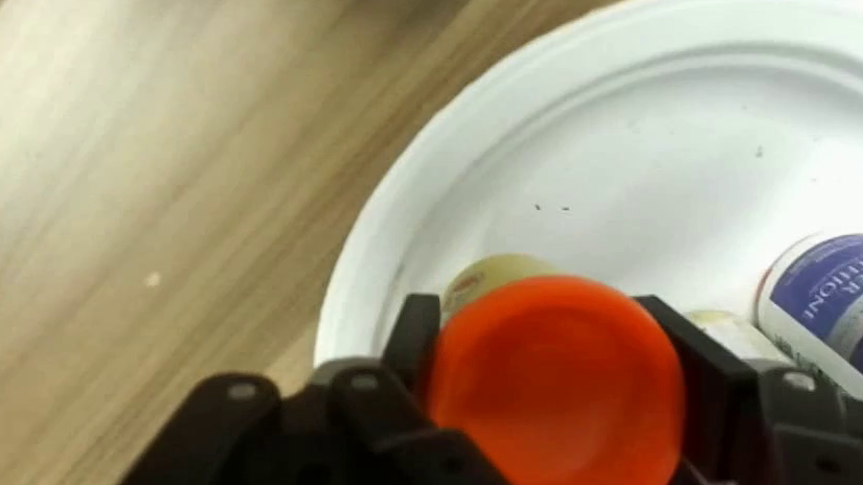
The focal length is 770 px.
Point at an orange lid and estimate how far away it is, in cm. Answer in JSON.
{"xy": [553, 376], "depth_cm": 14.4}
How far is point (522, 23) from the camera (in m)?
0.20
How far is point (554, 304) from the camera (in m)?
0.14
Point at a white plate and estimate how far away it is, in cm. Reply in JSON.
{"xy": [740, 115], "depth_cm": 21.5}
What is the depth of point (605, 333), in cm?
14.2
